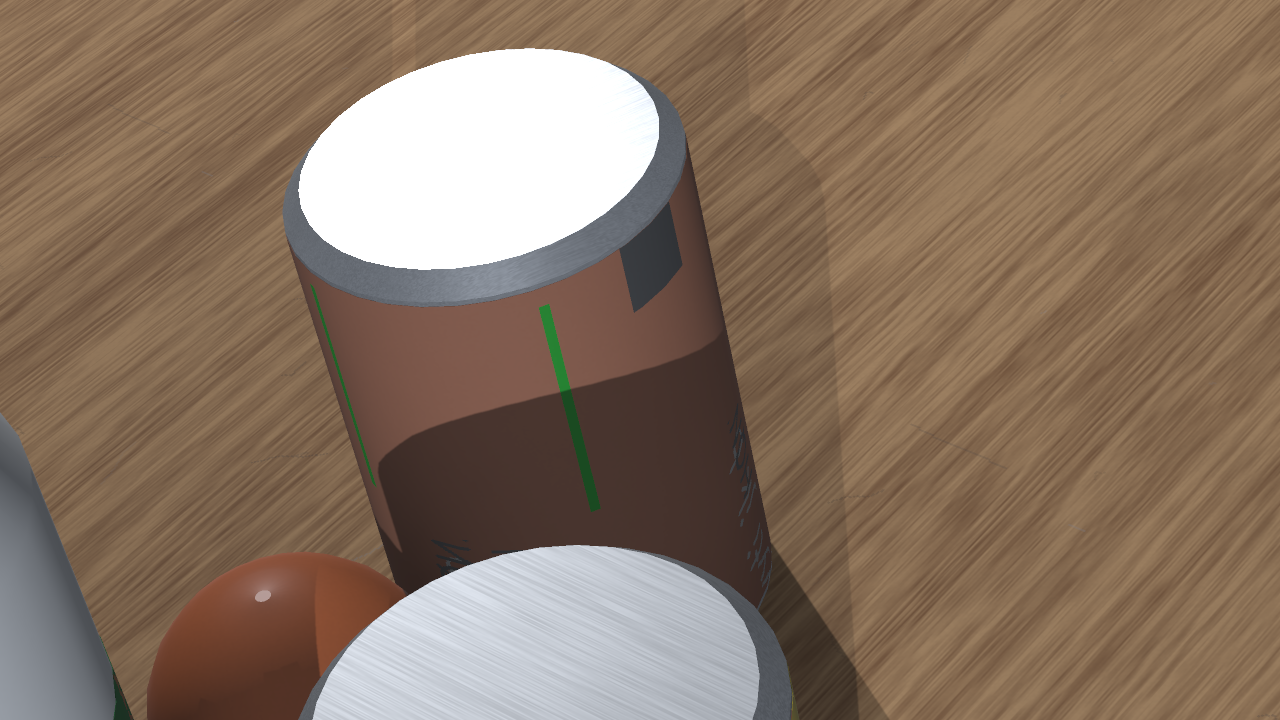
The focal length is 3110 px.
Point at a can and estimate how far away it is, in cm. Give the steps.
Pixel: (527, 319)
Endpoints: (334, 390), (721, 309)
Apparent span = sqrt((721 - 334)**2 + (390 - 309)**2) = 395 px
True span ~ 7.2 cm
Depth = focal length * true span / apparent span = 3110 * 7.2 / 395 = 56.7 cm
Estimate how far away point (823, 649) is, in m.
0.602
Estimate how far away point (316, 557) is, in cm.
57.0
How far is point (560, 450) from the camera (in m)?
0.553
